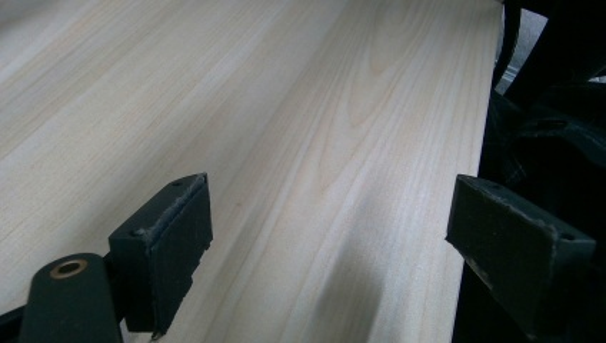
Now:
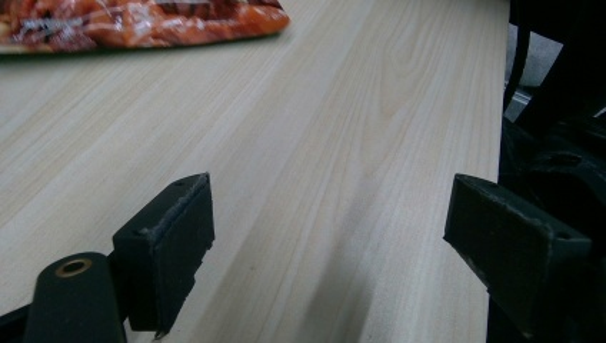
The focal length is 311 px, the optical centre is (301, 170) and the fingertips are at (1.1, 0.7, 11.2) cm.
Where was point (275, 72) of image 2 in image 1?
[267, 28]
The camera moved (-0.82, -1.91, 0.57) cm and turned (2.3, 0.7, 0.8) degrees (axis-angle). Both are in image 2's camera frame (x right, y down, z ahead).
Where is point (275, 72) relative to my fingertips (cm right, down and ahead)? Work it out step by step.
Same point in image 1: (267, 28)
Lens distortion: small
Without the rotation = (267, 28) rotated by (-2.3, -0.7, -0.8) degrees = (262, 43)
Disparity in y = 43 - 72 = -29 px
Pixels from centre = 43 - 170 = -127 px
Depth = (focal length * move down - pixels from centre * move ahead) / disparity = (311 * (-1.91) - (-127) * 0.57) / (-29) = (-594.01 - (-72.39)) / (-29) = -521.62 / (-29) = 18.0 cm
Right of the camera = (x - centre x) * depth / focal length = (275 - 301) * 18.0 / 311 = -1.5 cm
Down from the camera = (y - centre y) * depth / focal length = (72 - 170) * 18.0 / 311 = -5.7 cm
Offset = (right, down, depth) - fingertips = (-1.5, -5.7, 18.0) - (1.1, 0.7, 11.2) = (-2.6, -6.4, 6.8) cm
Would closing now pinch that exact spot? no
